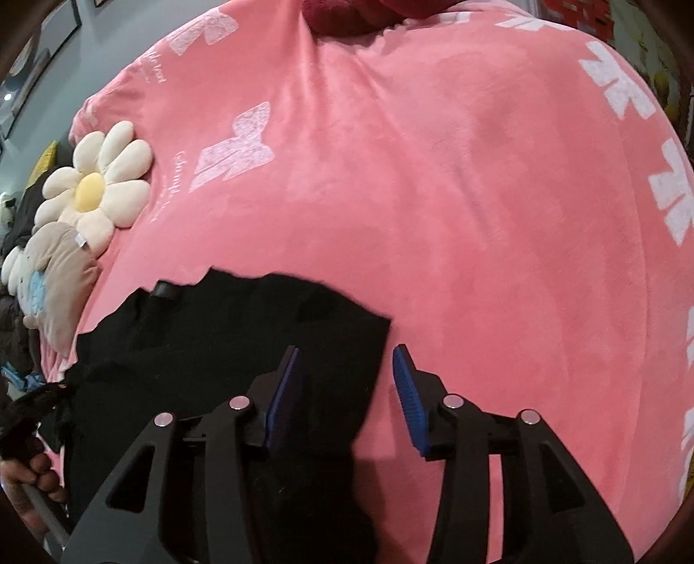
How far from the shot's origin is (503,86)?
19.1 centimetres

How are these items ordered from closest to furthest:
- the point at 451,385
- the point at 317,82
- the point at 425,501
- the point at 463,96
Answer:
the point at 425,501 → the point at 451,385 → the point at 463,96 → the point at 317,82

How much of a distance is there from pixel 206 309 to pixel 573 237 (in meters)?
0.317

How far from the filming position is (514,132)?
0.640 feet

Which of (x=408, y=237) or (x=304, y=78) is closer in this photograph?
(x=408, y=237)

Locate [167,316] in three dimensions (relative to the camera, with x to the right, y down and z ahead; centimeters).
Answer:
(-16.8, 3.2, 20.7)

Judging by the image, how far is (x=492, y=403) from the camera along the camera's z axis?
136 millimetres

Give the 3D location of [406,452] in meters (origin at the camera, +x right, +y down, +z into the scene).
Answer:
(0.034, 0.099, 0.128)

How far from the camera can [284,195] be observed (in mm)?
322

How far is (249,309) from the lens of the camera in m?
0.186

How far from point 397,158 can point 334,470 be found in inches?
13.78

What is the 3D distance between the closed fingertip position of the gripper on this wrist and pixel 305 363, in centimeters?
3.7

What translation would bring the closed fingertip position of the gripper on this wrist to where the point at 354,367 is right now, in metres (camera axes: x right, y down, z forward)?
(0.004, 0.016, 0.026)

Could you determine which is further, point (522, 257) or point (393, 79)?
point (393, 79)

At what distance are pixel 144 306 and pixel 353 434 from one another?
24.9 cm

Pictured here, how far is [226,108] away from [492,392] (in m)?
0.783

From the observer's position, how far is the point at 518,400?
0.133 metres

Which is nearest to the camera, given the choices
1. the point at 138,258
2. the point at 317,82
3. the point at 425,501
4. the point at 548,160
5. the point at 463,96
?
the point at 425,501

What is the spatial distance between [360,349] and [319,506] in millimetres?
100

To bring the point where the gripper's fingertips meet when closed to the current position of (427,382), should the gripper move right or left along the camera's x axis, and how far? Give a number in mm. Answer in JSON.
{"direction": "right", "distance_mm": 28}

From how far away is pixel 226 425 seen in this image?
2.48 inches

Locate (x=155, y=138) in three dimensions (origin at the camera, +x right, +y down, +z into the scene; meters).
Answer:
(-0.593, -0.443, 0.573)

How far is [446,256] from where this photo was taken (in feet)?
0.711

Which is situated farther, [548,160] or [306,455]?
[548,160]

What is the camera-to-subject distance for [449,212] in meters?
0.249

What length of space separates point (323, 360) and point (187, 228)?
31.3 cm

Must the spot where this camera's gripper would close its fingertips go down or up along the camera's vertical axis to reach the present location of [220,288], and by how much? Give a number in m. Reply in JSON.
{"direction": "up", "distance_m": 0.030}
